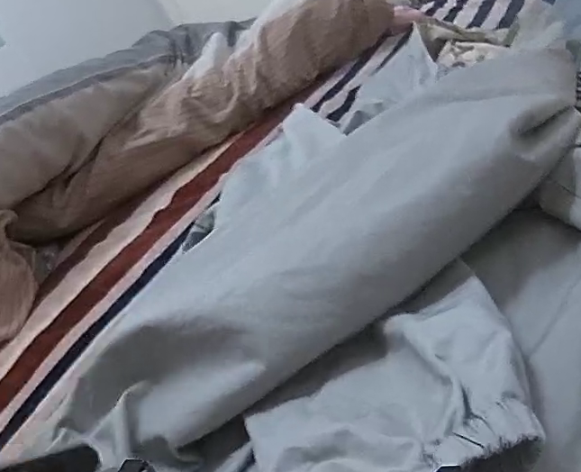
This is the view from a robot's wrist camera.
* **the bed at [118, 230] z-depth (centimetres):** 79.0
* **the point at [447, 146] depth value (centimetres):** 31.5
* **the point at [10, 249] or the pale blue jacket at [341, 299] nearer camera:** pale blue jacket at [341, 299]
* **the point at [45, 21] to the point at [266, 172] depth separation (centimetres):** 234.2
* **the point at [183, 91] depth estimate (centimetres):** 90.3
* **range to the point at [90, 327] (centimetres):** 55.2
